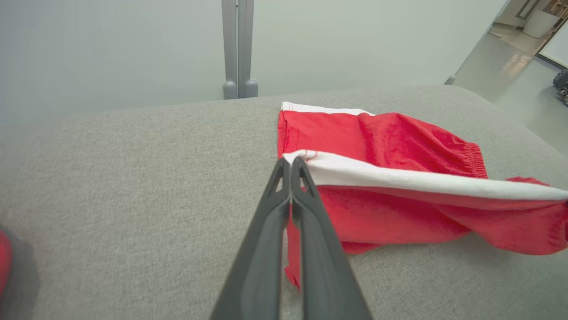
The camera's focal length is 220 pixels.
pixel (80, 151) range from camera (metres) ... 0.249
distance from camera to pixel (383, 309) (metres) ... 0.184
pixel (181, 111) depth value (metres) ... 0.334
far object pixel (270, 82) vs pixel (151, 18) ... pixel (270, 82)
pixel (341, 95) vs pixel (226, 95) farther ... pixel (226, 95)
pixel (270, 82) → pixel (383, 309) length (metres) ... 0.629
